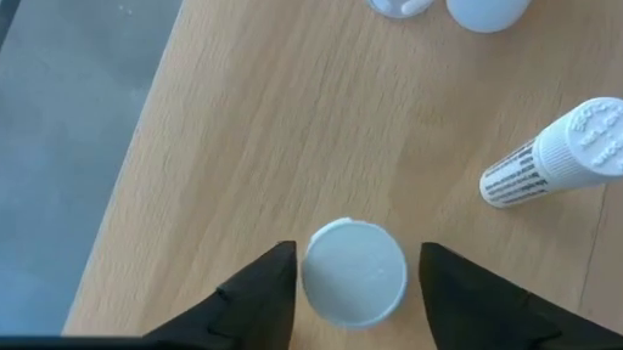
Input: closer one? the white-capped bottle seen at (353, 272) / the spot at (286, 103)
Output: The white-capped bottle seen at (353, 272).
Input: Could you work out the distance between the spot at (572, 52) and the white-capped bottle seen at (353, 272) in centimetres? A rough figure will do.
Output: Just about 14 centimeters.
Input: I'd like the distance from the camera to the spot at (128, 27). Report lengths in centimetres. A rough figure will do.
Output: Maybe 139 centimeters.
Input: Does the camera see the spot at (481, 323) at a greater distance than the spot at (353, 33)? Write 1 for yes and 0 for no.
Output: 0
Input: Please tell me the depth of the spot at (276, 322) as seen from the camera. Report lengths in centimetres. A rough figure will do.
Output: Around 8 centimeters.
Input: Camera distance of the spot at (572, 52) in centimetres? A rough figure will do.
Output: Looks like 16 centimeters.
